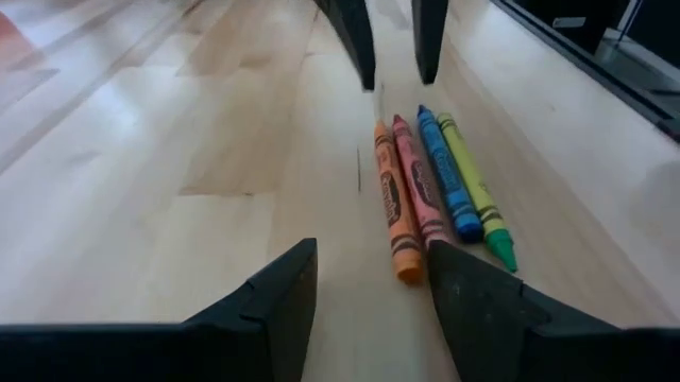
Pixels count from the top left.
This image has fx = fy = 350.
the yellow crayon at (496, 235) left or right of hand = Right.
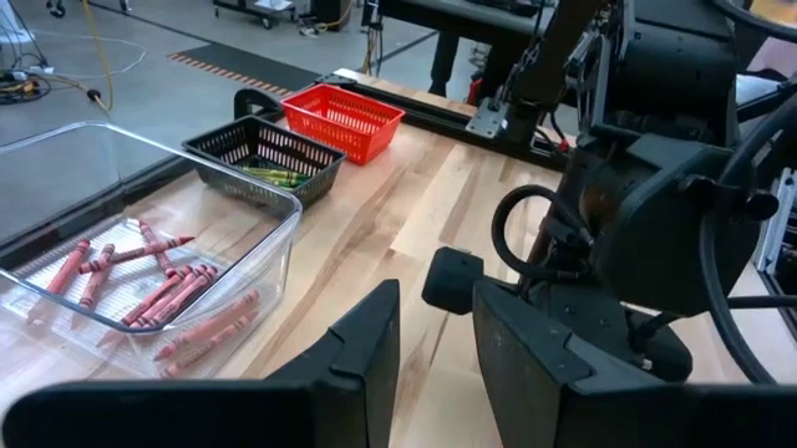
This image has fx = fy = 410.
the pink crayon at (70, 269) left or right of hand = Left.
